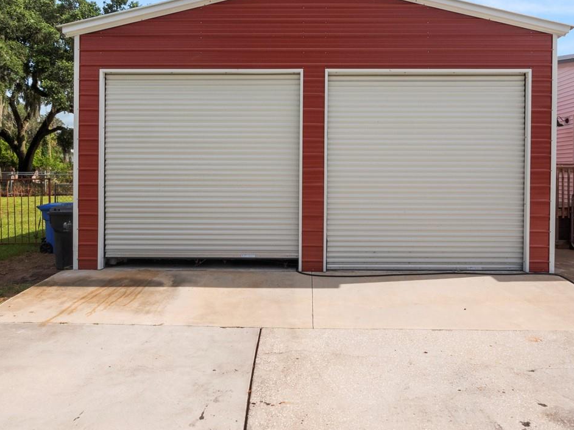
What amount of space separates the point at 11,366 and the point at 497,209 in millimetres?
6165

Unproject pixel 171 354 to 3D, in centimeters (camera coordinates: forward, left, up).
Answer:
(398, 99, -119)

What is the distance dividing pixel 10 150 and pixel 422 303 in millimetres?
35016

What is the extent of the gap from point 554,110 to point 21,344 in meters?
7.20

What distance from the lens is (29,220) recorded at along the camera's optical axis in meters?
12.5

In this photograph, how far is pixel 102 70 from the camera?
6.48 metres

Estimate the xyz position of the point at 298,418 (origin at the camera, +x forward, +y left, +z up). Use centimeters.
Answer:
(303, -9, -133)

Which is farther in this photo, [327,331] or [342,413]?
[327,331]

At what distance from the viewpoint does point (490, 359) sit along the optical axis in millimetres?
3834

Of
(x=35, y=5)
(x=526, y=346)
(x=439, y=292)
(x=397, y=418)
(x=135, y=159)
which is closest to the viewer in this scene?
(x=397, y=418)

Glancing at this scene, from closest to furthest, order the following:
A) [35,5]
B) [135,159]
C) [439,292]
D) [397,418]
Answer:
[397,418], [439,292], [135,159], [35,5]

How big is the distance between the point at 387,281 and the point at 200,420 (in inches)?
145

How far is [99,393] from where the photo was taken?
3373 millimetres

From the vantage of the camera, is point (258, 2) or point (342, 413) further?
point (258, 2)

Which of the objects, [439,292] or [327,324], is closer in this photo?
[327,324]

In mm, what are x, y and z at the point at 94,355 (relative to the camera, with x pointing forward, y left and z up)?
(3979, 1636, -1180)

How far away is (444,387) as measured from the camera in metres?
3.38

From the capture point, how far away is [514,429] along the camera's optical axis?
2850mm

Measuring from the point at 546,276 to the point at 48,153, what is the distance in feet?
136

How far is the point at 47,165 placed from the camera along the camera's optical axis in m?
36.5

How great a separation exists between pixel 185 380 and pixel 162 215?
3.65 m

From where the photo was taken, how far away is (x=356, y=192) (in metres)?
6.53

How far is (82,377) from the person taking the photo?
360 cm
